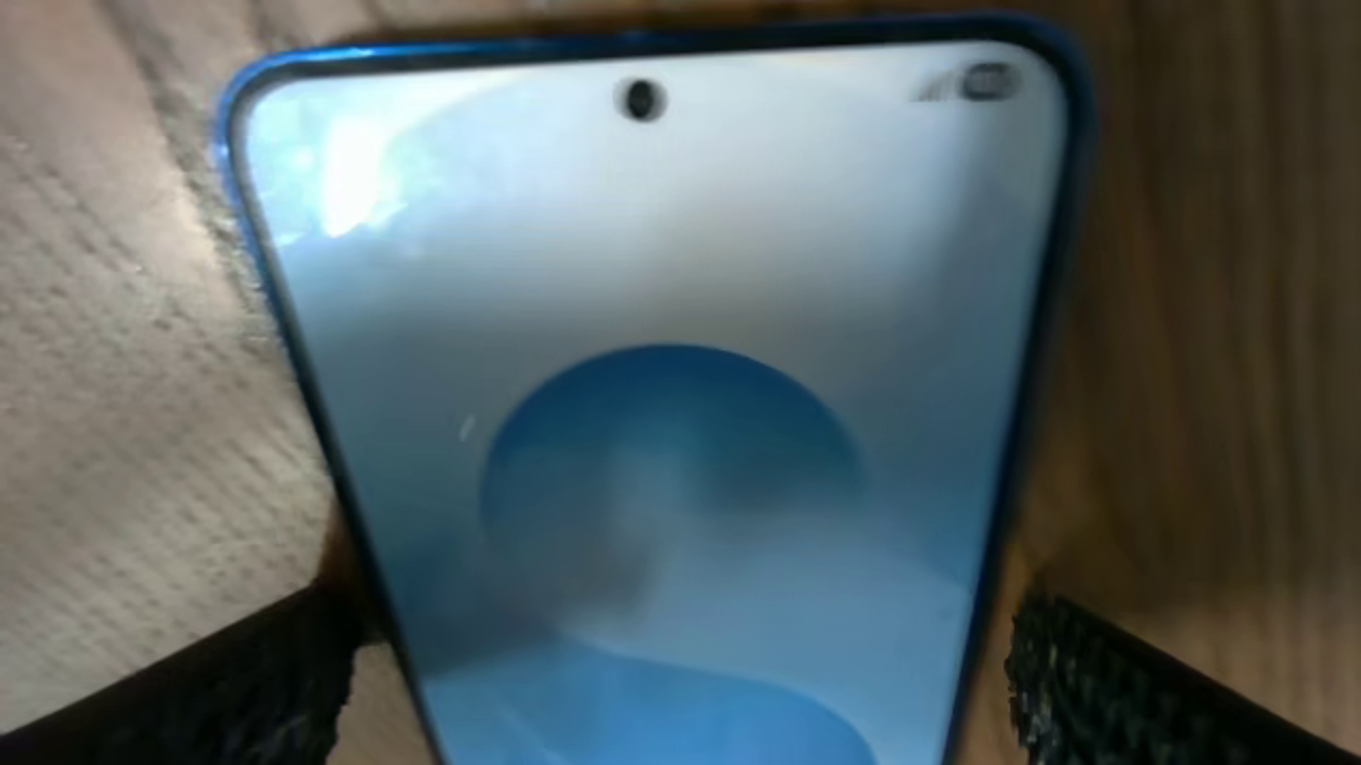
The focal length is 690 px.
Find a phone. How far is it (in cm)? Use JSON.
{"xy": [660, 258], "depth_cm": 6.8}
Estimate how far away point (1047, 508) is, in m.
0.09
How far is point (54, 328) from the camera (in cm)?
7.6
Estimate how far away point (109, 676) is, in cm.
10.2
